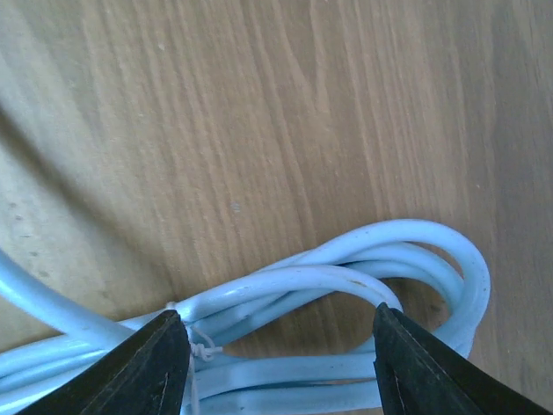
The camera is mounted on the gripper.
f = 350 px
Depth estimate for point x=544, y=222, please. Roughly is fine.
I'd say 13cm.
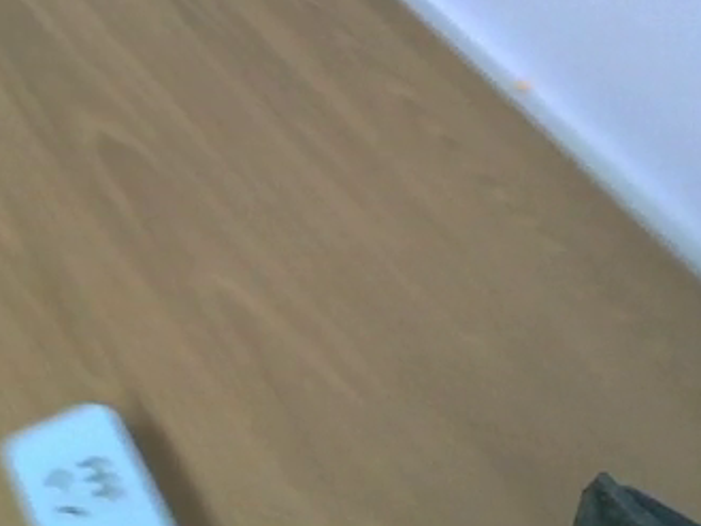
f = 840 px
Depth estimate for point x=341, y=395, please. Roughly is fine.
I'd say 38cm.
